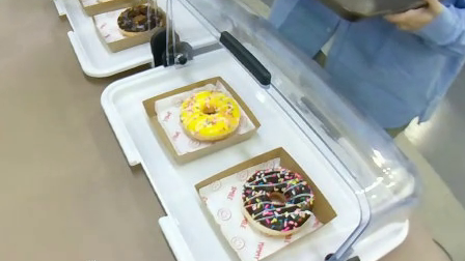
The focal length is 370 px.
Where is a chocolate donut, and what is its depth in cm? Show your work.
Position in the image: (278, 199)
Endpoints: (242, 201), (312, 201)
Size in the image = 312 - 242 = 70 px
Physical size ≈ 9.1 cm
Distance from the camera = focal length * physical size / size in the image = 370 * 9.1 / 70 = 48.1 cm
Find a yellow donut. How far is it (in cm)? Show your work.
Position in the image: (209, 114)
Endpoints: (181, 116), (239, 116)
Size in the image = 239 - 181 = 58 px
Physical size ≈ 8.8 cm
Distance from the camera = focal length * physical size / size in the image = 370 * 8.8 / 58 = 56.1 cm
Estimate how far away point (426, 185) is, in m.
1.56
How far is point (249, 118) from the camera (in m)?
0.56
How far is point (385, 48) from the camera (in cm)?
56.6
